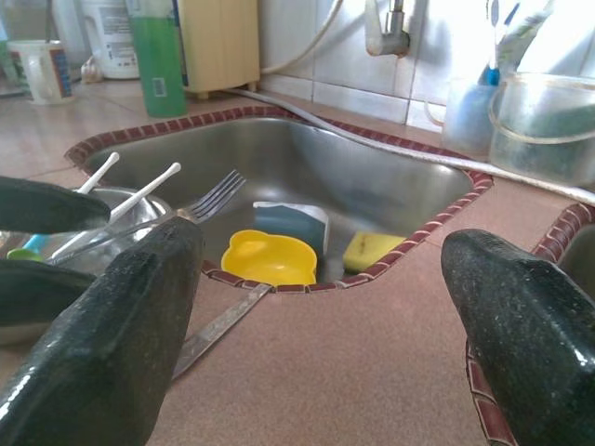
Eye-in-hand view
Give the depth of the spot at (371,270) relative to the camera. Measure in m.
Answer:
0.246 metres or so.
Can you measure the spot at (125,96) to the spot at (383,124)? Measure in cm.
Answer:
Just about 46.7 centimetres.
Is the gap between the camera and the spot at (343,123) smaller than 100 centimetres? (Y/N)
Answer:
Y
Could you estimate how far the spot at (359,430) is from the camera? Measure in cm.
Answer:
Maybe 15.0 centimetres.
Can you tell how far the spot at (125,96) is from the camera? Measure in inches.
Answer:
I'd say 26.9 inches.
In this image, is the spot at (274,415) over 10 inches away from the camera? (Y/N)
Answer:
N
